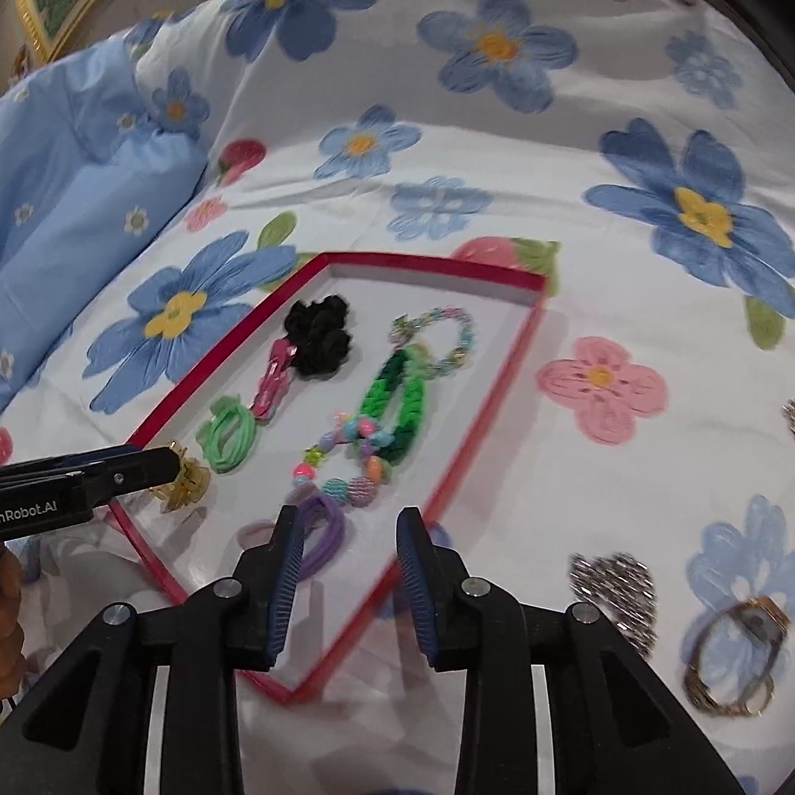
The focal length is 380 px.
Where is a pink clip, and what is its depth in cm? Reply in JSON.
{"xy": [274, 384], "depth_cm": 25.6}
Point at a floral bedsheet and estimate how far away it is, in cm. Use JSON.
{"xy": [421, 164], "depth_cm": 36.1}
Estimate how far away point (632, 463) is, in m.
0.154
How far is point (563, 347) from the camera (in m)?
0.212
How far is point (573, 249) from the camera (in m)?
0.246
